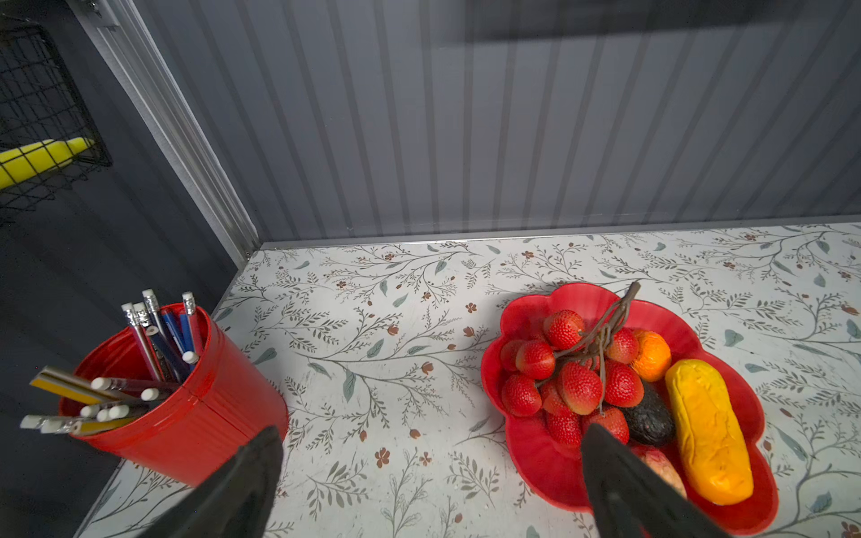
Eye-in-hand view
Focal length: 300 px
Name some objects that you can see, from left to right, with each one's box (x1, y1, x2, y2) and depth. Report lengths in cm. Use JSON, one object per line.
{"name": "red bucket", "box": [60, 308, 288, 486], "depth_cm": 25.3}
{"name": "pencil", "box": [182, 292, 203, 356], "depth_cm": 26.5}
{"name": "red flower-shaped bowl", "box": [481, 283, 778, 535], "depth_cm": 28.0}
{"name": "red strawberry-like fruit", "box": [500, 340, 524, 372], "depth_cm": 32.7}
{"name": "red strawberry-like fruit", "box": [501, 373, 542, 417], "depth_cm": 28.9}
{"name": "red strawberry-like fruit", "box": [515, 340, 556, 380], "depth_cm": 28.2}
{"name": "red strawberry-like fruit", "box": [539, 382, 573, 415], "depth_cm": 28.4}
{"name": "red strawberry-like fruit", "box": [544, 310, 584, 349], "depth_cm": 28.1}
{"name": "red strawberry-like fruit", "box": [546, 413, 582, 448], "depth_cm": 29.2}
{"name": "red strawberry-like fruit", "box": [557, 363, 602, 415], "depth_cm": 25.5}
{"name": "red strawberry-like fruit", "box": [604, 360, 644, 408], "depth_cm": 27.2}
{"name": "red strawberry-like fruit", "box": [606, 327, 639, 364], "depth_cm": 30.3}
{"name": "dark green avocado", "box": [619, 382, 676, 447], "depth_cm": 27.8}
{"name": "orange fruit", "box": [630, 330, 671, 382], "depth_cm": 31.7}

